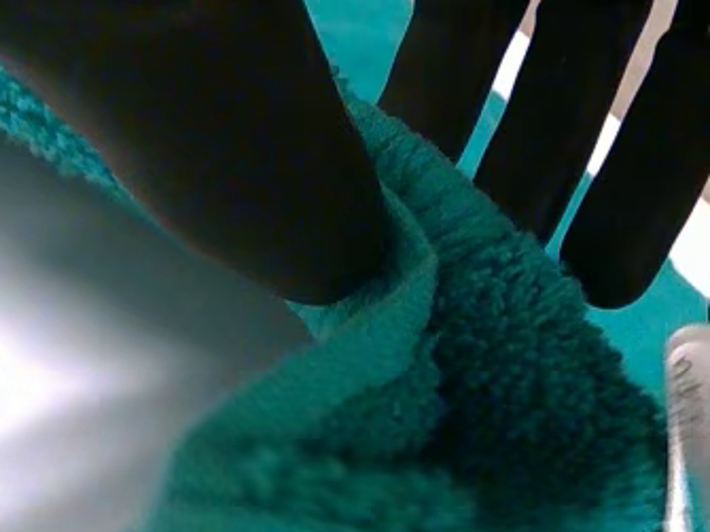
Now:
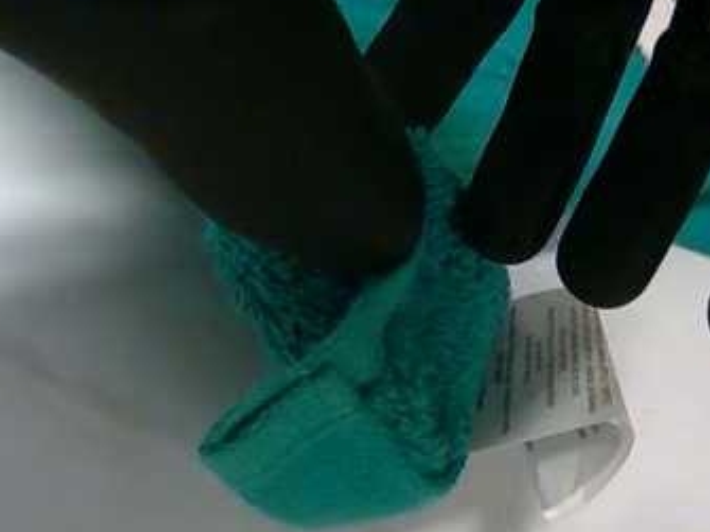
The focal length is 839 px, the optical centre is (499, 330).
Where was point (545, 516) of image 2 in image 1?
out of view
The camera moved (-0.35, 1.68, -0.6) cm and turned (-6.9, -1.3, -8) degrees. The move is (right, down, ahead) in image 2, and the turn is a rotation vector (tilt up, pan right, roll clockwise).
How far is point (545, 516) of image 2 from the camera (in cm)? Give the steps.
Same point in image 1: out of view, so can't triangulate
Depth by eye ≈ 18.6 cm
